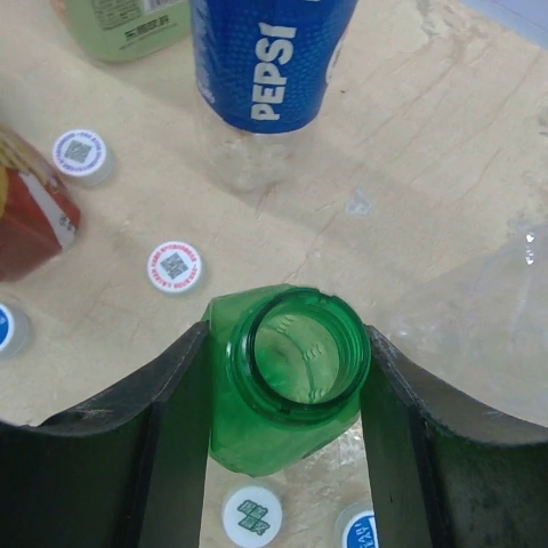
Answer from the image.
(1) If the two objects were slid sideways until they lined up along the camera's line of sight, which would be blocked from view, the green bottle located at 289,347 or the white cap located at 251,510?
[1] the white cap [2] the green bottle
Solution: 1
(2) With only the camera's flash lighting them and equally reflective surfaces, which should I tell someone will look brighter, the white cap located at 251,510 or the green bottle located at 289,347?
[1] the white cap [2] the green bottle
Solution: 2
